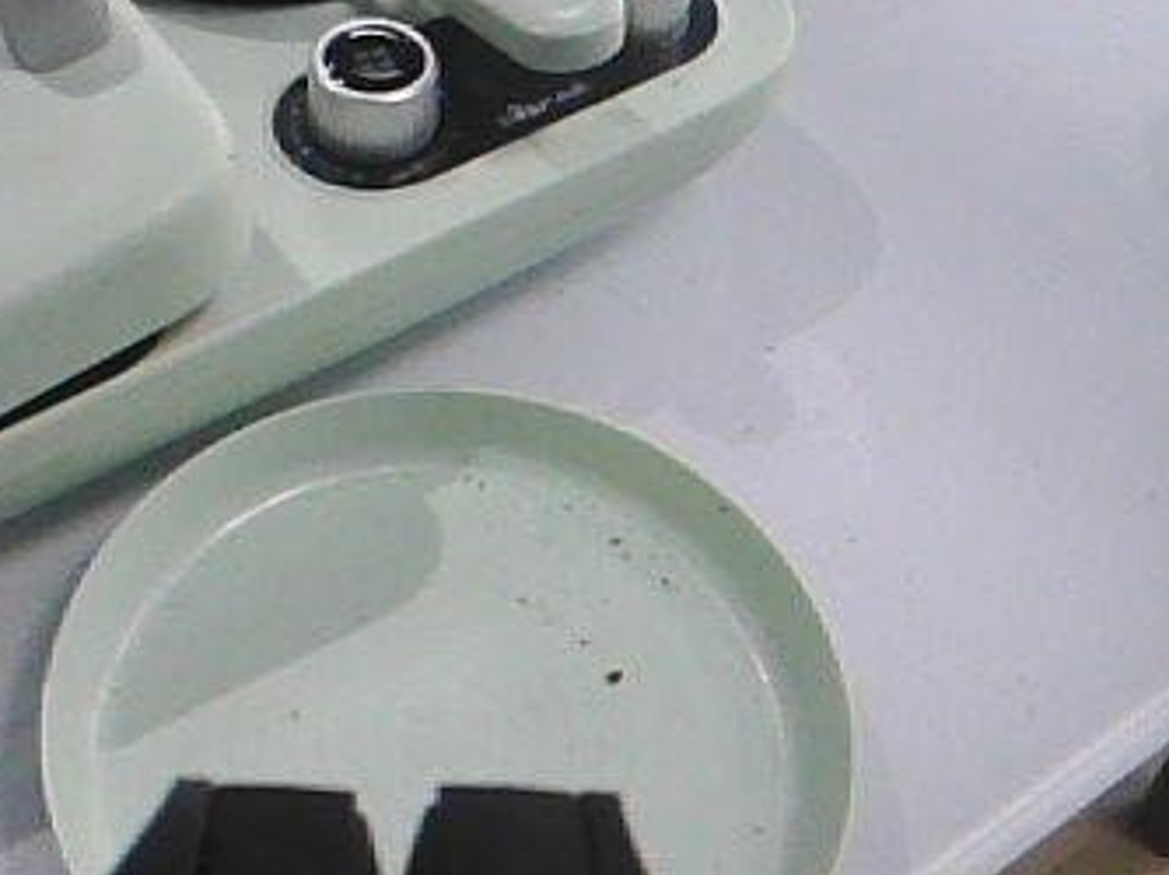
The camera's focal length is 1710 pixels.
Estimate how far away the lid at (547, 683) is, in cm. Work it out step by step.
Real span ≈ 18.3 cm
Endpoints: (75, 601), (847, 736)
Span in the image = √((847 − 75)² + (736 − 601)²) = 784 px
Depth = focal length × real span / span in the image = 1710 × 18.3 / 784 = 39.9 cm
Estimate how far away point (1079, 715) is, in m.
0.421
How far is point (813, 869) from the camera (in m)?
0.381
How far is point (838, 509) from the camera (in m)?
0.454
